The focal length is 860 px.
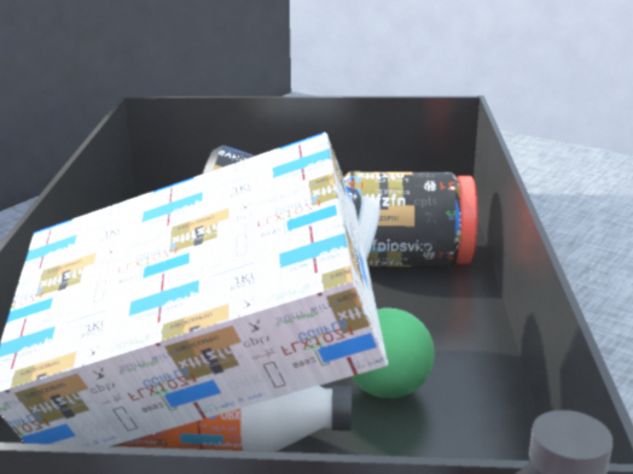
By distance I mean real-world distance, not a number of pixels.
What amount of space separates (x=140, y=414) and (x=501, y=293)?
1.312ft

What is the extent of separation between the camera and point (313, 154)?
1.842 ft

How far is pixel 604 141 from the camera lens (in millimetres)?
2781

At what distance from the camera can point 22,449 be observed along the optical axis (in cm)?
42.0

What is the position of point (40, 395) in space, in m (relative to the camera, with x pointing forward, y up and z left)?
(0.483, -0.090, 0.157)

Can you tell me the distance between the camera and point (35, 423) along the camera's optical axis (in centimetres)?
49.7

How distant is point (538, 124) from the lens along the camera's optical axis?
2839 mm

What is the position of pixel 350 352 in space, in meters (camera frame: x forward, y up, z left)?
(0.483, -0.065, -0.019)

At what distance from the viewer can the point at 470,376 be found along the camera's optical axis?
67.7cm

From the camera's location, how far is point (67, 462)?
42.1 centimetres

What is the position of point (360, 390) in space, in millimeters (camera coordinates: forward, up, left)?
(661, -117, -33)

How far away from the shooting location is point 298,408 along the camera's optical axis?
0.569 metres

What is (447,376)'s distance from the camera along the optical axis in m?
0.677
